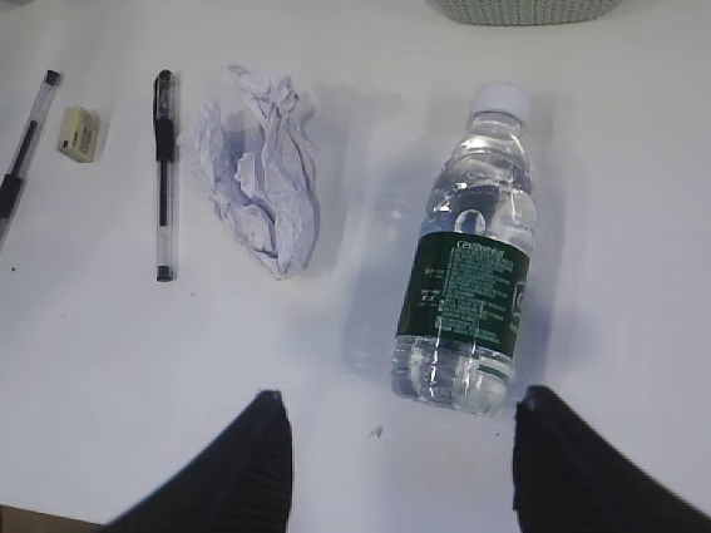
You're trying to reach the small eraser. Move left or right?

Going by the photo, left.

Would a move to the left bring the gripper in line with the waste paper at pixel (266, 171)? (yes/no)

yes

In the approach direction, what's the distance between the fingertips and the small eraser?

Still 12.8 in.

